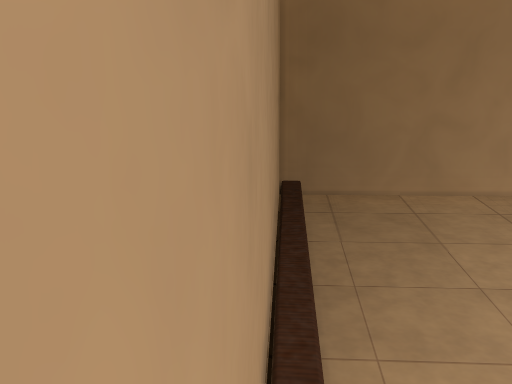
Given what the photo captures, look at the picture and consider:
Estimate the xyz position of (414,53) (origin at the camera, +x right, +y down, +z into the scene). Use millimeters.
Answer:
(1225, -1070, 3584)

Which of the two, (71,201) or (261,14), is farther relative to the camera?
(261,14)

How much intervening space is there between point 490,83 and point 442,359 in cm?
265.2

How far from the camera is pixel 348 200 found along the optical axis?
374.8 centimetres

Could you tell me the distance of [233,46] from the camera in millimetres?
533

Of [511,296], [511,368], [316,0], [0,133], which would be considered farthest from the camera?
[316,0]

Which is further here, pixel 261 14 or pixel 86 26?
pixel 261 14

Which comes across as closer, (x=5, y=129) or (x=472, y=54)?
(x=5, y=129)

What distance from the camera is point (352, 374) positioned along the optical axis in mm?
1625

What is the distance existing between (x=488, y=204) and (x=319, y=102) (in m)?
1.537

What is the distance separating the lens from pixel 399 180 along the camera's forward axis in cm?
384.7

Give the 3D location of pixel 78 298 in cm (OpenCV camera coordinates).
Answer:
(-5.3, 3.2, 13.9)

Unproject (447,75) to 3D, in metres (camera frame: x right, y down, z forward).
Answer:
(1.490, -0.907, 3.609)

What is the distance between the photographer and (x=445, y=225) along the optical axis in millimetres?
3137

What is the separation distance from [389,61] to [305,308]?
248.4 cm

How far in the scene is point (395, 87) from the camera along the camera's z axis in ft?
12.001

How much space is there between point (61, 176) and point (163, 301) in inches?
4.87

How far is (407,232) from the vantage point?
301.2cm

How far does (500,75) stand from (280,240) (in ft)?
7.758

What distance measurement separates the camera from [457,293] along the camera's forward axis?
2197mm

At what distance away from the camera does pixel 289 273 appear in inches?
82.73

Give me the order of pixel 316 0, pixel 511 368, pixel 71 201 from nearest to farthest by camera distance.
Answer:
pixel 71 201 → pixel 511 368 → pixel 316 0

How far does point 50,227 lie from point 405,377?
1712 millimetres
